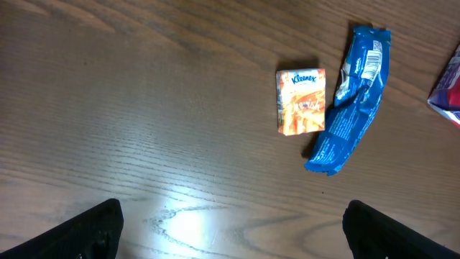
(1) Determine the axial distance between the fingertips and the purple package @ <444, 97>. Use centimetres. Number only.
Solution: 23.7
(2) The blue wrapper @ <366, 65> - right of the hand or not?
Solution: Yes
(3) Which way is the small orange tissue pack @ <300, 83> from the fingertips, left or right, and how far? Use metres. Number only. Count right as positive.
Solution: 0.078
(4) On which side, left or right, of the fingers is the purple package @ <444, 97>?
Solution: right
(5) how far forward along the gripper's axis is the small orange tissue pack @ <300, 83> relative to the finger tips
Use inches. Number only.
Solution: 7.3
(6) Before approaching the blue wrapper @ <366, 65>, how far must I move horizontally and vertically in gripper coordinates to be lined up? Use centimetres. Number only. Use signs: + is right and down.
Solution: (15.9, -2.1)
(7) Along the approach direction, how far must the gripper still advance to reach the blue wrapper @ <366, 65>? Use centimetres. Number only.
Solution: 20.7
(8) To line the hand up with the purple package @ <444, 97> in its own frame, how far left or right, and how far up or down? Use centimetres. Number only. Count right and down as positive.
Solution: (29.5, 2.8)
